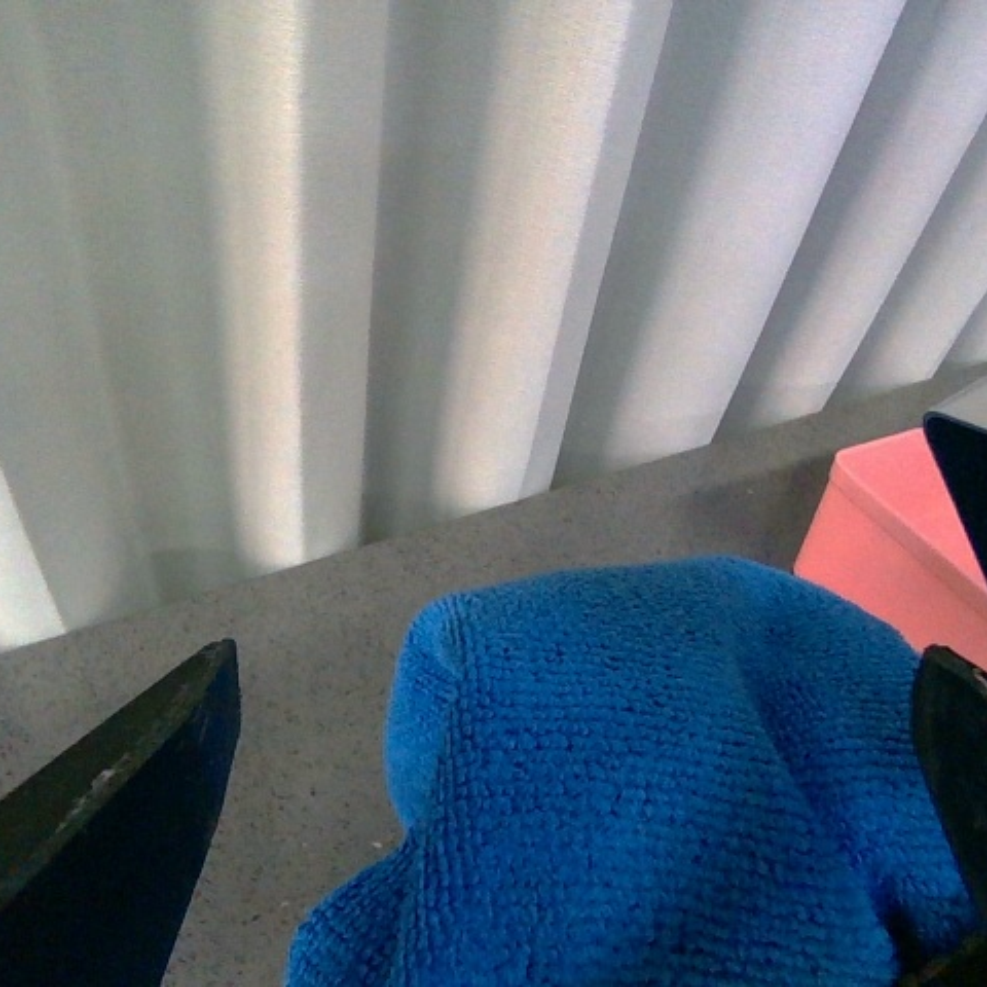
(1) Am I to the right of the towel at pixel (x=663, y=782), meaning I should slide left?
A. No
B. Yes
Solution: A. No
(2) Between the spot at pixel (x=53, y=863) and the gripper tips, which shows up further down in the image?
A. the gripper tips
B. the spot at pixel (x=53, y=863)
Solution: B. the spot at pixel (x=53, y=863)
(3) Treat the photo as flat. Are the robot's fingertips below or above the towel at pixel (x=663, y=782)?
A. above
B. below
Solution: A. above
